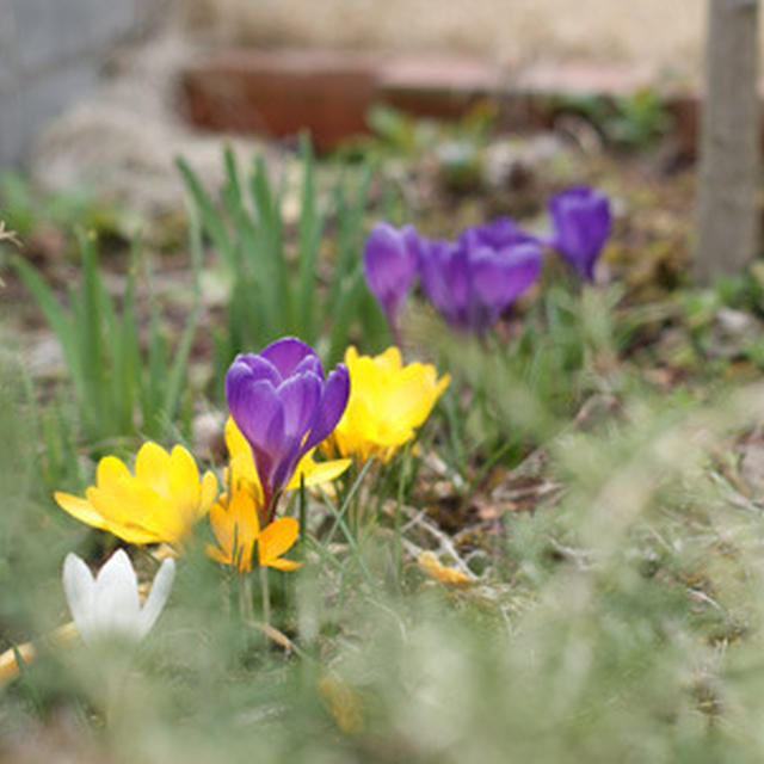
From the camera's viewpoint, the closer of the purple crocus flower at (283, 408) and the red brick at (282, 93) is the purple crocus flower.
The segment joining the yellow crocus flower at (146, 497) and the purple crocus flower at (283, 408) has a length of 6.3 centimetres.
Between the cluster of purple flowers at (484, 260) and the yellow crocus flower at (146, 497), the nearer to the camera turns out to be the yellow crocus flower.
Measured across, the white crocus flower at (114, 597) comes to 3.6 centimetres.
